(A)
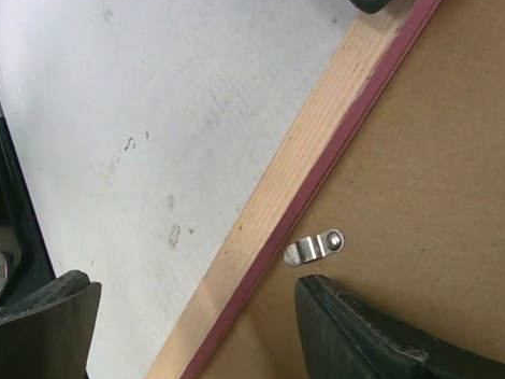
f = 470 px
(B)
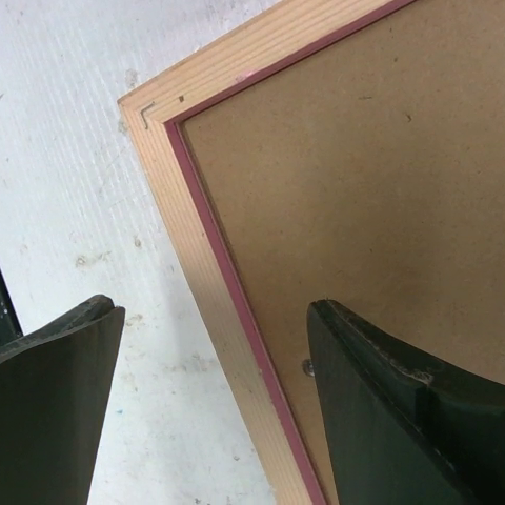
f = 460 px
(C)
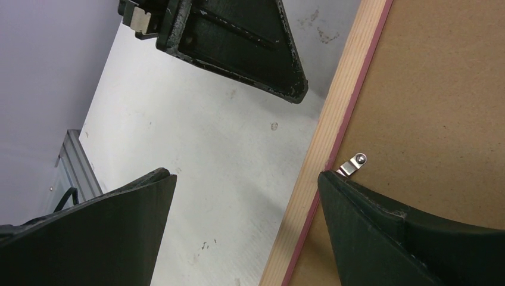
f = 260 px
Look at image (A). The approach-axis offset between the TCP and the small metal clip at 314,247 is 0.4 inches.
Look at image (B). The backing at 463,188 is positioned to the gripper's right.
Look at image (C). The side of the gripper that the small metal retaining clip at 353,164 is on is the right.
